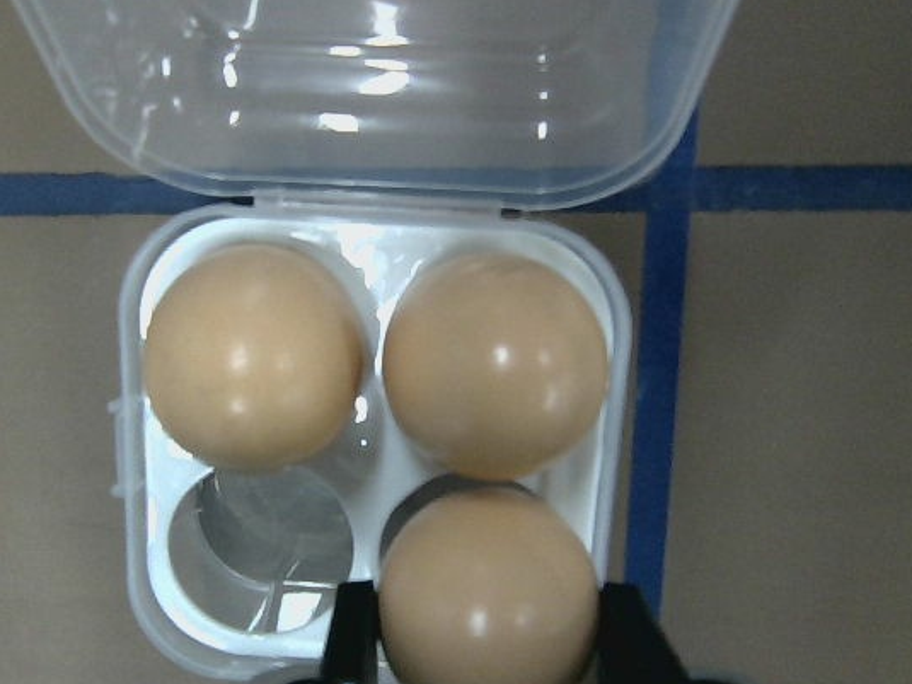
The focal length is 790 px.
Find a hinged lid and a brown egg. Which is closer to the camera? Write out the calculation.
Hinged lid: pixel (536, 86), depth ≈ 18.0 cm
Brown egg: pixel (486, 587), depth ≈ 13.6 cm
Compare the depths: 13.6 < 18.0
Closer to the camera: brown egg
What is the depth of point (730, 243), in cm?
18.6
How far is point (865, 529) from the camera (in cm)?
19.9
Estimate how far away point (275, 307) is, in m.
0.138
